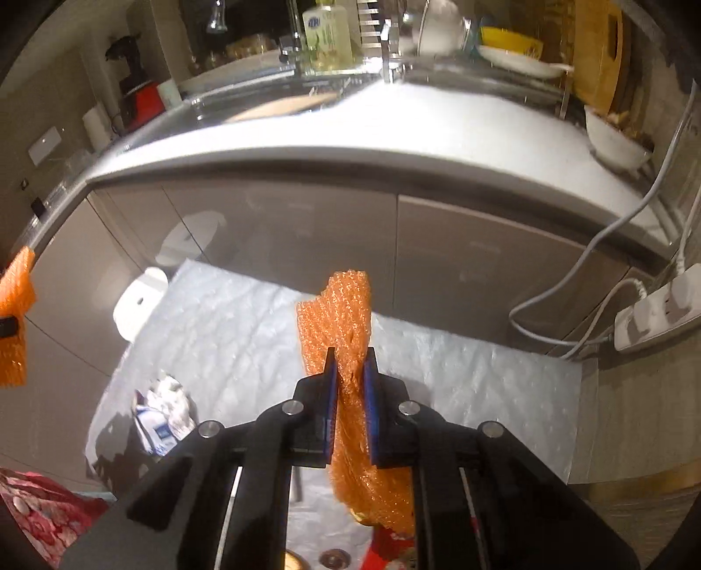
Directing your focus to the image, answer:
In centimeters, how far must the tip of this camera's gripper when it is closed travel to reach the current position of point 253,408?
17.6

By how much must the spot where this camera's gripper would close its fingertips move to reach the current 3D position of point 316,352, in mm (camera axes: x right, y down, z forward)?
(-18, -5, 3)

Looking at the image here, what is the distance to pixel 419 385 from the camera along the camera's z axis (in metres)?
0.246

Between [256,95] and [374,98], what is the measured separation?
55.5 centimetres

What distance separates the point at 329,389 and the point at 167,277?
3.067ft

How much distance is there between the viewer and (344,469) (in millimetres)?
96

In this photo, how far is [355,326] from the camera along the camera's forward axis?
0.119 meters

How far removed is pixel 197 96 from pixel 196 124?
0.531ft

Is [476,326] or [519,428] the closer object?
[519,428]

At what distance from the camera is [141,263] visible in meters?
0.829

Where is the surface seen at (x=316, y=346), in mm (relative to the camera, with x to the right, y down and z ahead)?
(-17, 29, 133)

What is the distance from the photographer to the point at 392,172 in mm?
244

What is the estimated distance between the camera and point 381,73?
1.513ft

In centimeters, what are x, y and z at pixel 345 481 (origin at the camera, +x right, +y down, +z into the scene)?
(-0.2, 8.1, 9.3)

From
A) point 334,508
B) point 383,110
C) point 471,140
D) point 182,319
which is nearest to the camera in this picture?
point 334,508

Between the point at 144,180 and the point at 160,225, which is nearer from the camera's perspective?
the point at 144,180

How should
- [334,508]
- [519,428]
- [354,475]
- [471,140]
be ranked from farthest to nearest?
[471,140]
[519,428]
[334,508]
[354,475]

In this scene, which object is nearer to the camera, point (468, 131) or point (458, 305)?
point (468, 131)

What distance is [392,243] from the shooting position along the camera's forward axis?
322 mm

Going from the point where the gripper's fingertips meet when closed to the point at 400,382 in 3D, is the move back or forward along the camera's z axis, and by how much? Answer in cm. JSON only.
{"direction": "back", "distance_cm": 3.3}

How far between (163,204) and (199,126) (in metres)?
0.563

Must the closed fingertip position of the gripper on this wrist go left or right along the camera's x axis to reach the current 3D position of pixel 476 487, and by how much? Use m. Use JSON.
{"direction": "right", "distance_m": 0.035}

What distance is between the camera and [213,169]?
32.3 centimetres

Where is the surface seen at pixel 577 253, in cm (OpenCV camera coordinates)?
(24.1, -3.7, 21.0)

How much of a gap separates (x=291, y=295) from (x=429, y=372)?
18.2cm

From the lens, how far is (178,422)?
208 millimetres

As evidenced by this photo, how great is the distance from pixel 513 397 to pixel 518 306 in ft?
0.451
